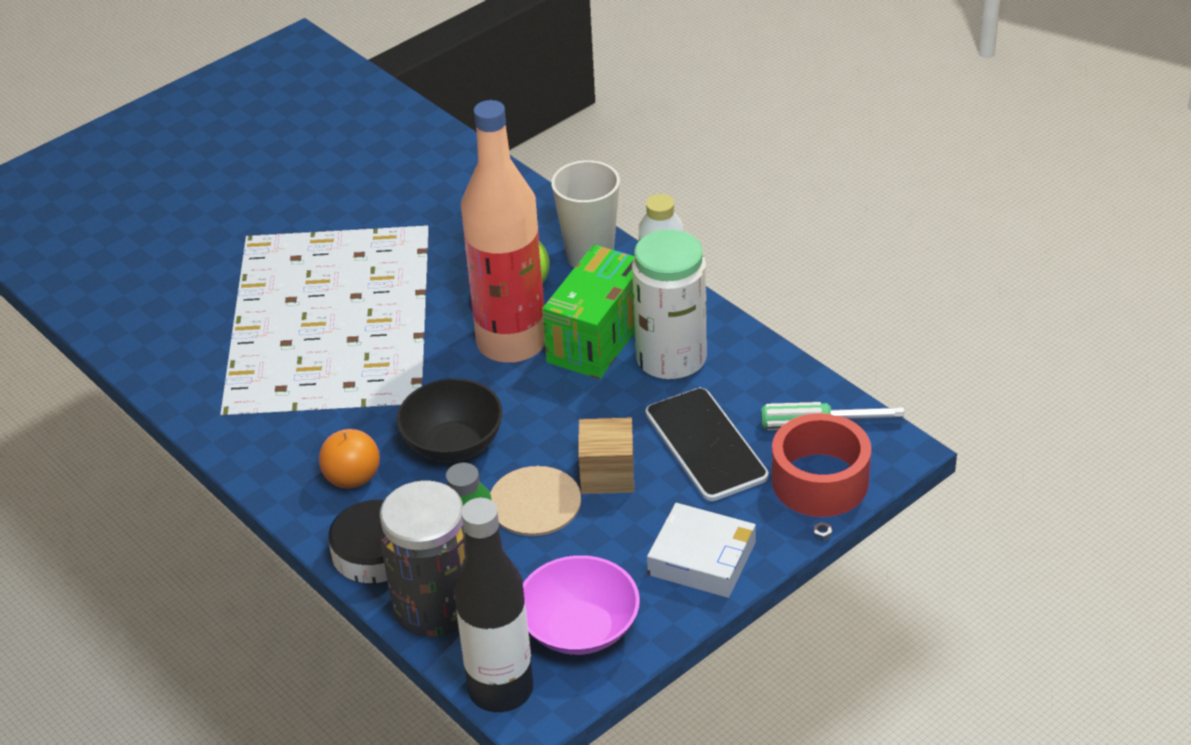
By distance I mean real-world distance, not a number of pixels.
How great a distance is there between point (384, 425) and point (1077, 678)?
1.03 meters

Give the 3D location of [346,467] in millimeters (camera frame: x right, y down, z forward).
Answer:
(-245, 94, 2016)

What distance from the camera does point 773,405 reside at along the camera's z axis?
6.821ft

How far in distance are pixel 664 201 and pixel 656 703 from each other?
2.429ft

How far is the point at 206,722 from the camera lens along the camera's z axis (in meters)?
2.63

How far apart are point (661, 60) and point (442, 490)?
196.5 cm

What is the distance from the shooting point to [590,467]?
2.01m

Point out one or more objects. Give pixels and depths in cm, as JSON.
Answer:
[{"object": "block", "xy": [606, 455], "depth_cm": 199.7}]

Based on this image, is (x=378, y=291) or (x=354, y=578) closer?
(x=354, y=578)

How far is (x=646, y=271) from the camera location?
2058 millimetres

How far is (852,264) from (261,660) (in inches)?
45.20

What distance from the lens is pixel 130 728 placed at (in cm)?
263.0

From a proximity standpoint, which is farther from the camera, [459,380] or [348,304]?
[348,304]

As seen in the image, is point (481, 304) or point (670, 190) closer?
point (481, 304)

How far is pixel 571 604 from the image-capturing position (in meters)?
1.92

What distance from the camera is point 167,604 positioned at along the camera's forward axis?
2.78 meters

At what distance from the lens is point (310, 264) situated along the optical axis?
7.596 ft

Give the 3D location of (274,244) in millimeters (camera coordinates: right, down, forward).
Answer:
(-368, -147, 2346)
